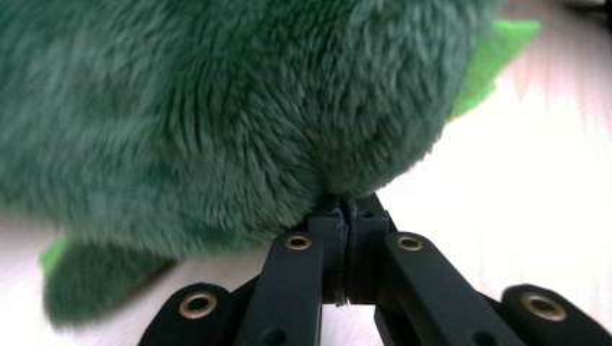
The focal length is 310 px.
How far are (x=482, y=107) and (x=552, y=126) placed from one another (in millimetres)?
41

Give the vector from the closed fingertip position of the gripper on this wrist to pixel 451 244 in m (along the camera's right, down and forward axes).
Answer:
(0.049, 0.021, 0.013)

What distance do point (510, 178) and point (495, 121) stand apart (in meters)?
0.031

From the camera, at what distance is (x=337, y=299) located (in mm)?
83

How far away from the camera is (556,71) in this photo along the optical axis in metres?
0.181

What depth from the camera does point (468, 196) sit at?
0.137 m

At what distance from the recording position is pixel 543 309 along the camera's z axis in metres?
0.055

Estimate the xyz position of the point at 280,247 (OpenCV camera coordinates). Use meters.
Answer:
(-0.006, 0.017, 0.071)

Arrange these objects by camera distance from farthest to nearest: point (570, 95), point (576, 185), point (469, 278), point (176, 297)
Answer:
1. point (570, 95)
2. point (576, 185)
3. point (469, 278)
4. point (176, 297)

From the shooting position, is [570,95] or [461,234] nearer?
[461,234]

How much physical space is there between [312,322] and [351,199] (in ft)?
0.134

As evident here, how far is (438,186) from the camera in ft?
0.446

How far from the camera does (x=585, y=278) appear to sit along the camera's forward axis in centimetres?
13.3

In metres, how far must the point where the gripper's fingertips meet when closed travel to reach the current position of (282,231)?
0.036

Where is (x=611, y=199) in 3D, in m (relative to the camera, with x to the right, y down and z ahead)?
(0.149, 0.013, 0.153)

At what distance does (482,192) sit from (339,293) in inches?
3.65

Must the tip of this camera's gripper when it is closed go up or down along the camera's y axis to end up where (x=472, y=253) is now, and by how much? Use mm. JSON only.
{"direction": "down", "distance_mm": 25}

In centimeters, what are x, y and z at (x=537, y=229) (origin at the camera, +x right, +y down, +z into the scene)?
(10.2, 2.5, 13.7)

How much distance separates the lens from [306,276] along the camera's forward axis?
0.203ft

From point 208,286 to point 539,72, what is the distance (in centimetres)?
20.8

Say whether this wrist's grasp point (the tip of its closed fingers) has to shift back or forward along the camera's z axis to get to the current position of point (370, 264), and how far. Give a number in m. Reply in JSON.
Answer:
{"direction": "back", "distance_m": 0.033}

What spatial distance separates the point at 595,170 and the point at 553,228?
0.157 ft

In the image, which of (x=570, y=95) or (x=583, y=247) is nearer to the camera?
(x=583, y=247)

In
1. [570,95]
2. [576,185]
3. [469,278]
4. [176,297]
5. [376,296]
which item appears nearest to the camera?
[176,297]

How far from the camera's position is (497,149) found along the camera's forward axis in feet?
0.494

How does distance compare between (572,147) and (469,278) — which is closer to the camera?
(469,278)

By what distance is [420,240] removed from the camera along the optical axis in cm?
7.4
